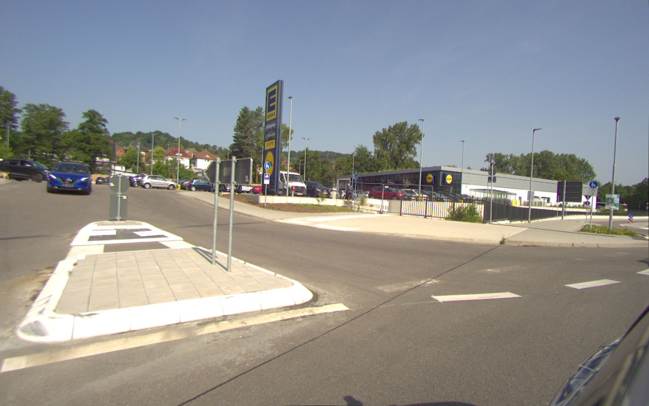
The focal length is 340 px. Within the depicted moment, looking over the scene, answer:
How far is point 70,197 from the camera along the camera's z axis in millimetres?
16699

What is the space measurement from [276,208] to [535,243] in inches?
518

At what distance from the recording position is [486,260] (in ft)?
27.6

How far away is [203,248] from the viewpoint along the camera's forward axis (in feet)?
26.6

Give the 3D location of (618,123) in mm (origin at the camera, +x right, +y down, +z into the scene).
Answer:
(17056, -4133, 19166)

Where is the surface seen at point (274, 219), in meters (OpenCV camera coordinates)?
(-2.06, 0.89, 15.34)

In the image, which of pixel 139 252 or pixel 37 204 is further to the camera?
pixel 37 204

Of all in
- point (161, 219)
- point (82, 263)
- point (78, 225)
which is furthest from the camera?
point (161, 219)

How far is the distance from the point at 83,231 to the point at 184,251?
4.60m

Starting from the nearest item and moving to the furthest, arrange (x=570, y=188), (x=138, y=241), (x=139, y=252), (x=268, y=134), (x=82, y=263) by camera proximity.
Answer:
(x=82, y=263) < (x=139, y=252) < (x=138, y=241) < (x=268, y=134) < (x=570, y=188)

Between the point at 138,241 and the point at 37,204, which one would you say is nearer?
the point at 138,241

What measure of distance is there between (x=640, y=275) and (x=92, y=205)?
19022 millimetres

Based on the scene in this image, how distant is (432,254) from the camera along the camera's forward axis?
889 centimetres

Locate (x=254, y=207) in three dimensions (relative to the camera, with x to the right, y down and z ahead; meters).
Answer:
(-3.91, 0.46, 19.83)

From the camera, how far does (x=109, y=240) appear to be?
327 inches

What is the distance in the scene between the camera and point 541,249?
34.8ft

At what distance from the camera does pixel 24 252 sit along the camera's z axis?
6.92 meters

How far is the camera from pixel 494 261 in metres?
8.24

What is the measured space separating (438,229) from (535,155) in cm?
2131

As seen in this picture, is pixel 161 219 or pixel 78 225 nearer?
pixel 78 225

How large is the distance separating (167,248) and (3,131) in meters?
97.1

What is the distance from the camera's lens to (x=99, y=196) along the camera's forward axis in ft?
60.9

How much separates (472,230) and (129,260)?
42.7ft
